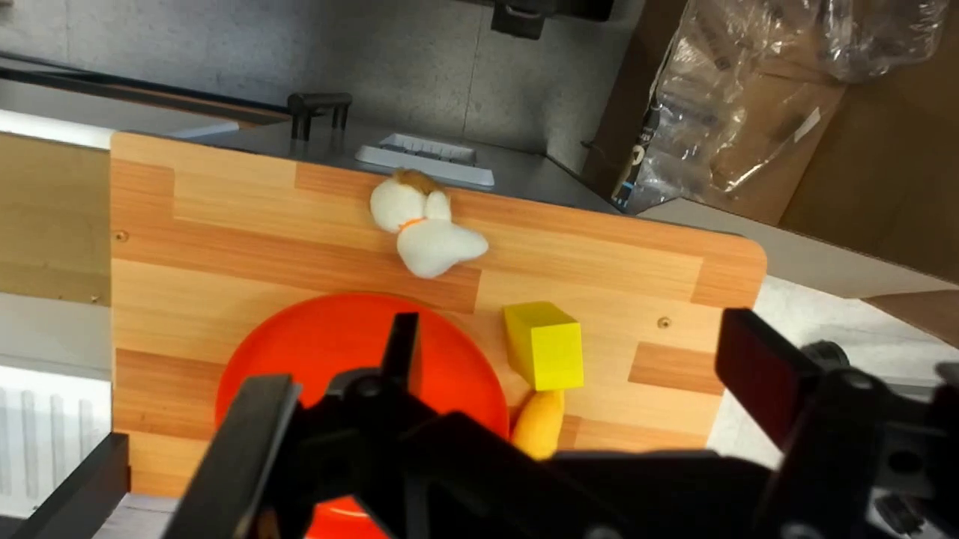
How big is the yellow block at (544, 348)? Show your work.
Actual size ~ 5.4 cm
Endpoints: (539, 301), (550, 389)
Apparent size = sqrt((550 - 539)**2 + (389 - 301)**2) = 89 px
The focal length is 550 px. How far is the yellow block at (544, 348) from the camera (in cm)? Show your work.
Depth = focal length * actual size / apparent size = 550 * 5.4 / 89 = 33.4 cm
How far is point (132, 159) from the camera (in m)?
0.315
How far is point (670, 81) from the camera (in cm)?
81.0
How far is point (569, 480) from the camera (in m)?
0.080
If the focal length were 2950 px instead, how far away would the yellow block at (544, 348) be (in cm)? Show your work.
Depth = focal length * actual size / apparent size = 2950 * 5.4 / 89 = 179.0 cm
